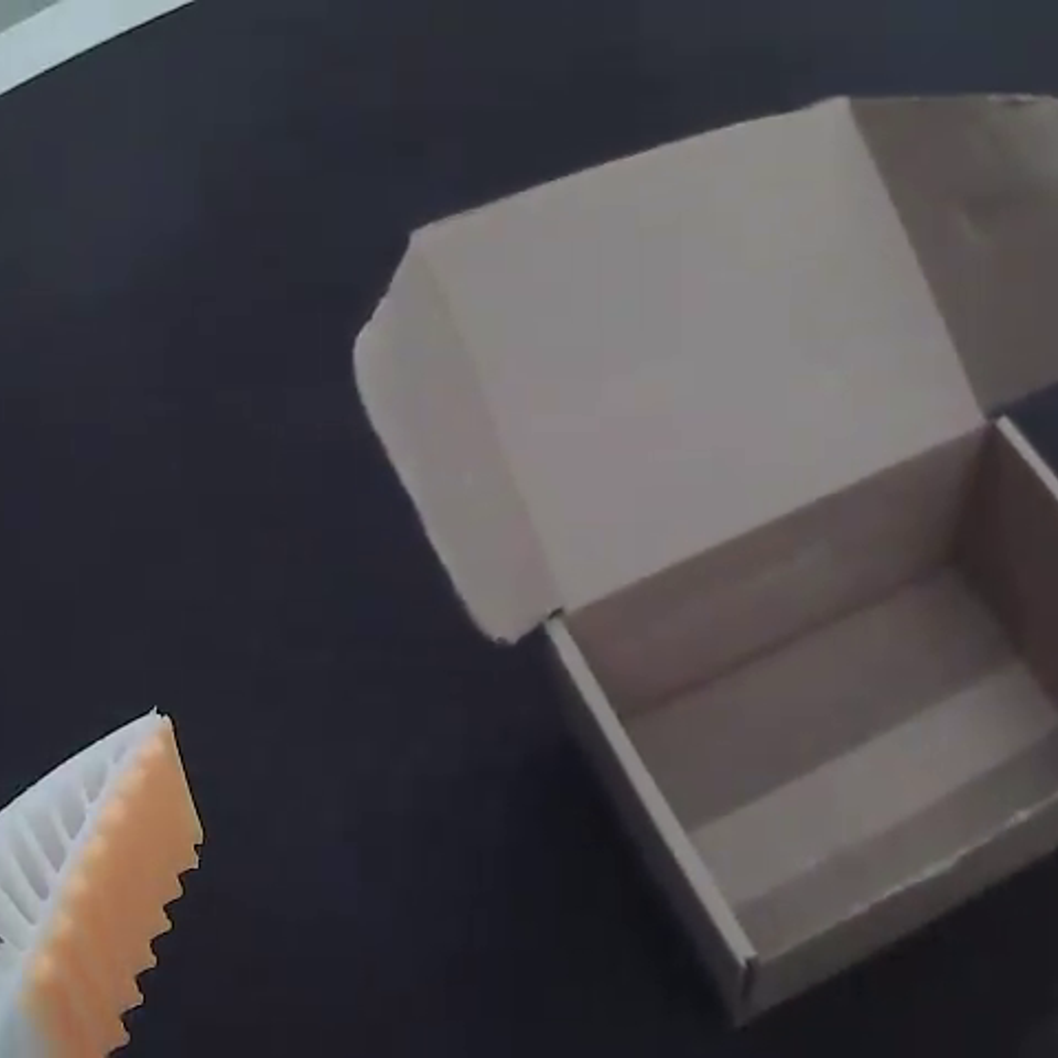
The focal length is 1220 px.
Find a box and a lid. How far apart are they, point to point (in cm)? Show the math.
Box: at (679, 386), depth ≈ 37.9 cm
Lid: at (631, 362), depth ≈ 37.5 cm
Difference in the image plane ≈ 1.7 cm
Depth difference = 37.9 - 37.5 = 0.4 cm
Straight-line distance = sqrt(difference in the image plane^2 + depth difference^2) = sqrt(1.7^2 + 0.4^2) = 1.7 cm
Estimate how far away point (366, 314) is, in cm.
57.0
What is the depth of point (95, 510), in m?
0.511
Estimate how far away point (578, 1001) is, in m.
0.389
